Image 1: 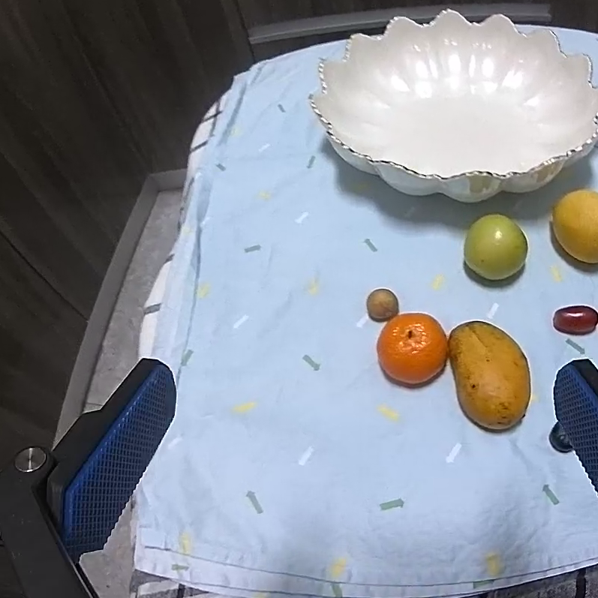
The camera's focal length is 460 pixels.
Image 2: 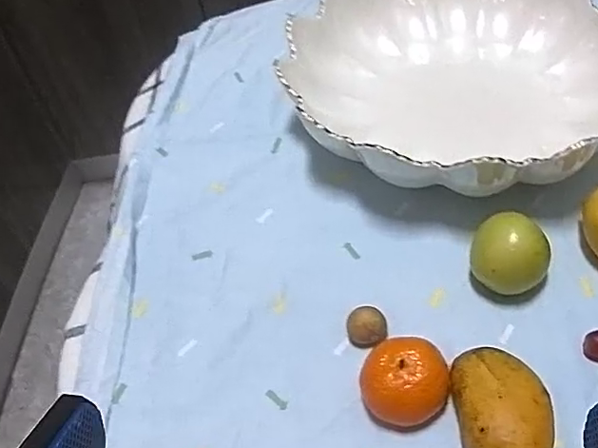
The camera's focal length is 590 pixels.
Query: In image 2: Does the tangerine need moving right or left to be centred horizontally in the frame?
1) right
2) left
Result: 2
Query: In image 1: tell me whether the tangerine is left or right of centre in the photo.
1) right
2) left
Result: 1
